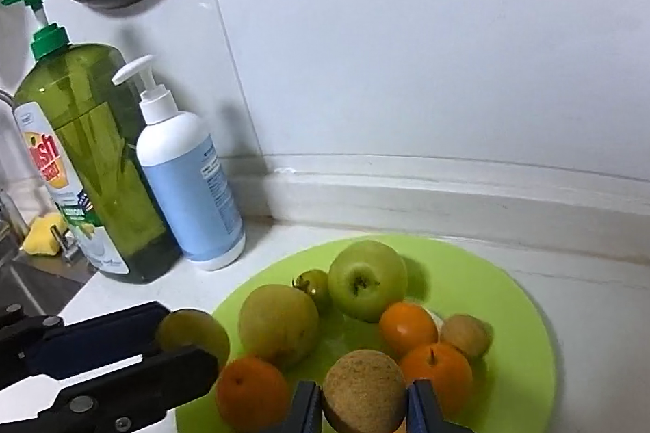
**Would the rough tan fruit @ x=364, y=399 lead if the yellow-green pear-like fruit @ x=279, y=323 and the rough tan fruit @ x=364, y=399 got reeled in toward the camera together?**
Yes

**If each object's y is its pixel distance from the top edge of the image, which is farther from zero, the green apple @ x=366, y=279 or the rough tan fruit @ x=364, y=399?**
The rough tan fruit

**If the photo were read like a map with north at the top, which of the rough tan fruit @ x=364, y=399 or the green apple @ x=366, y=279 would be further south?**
The rough tan fruit

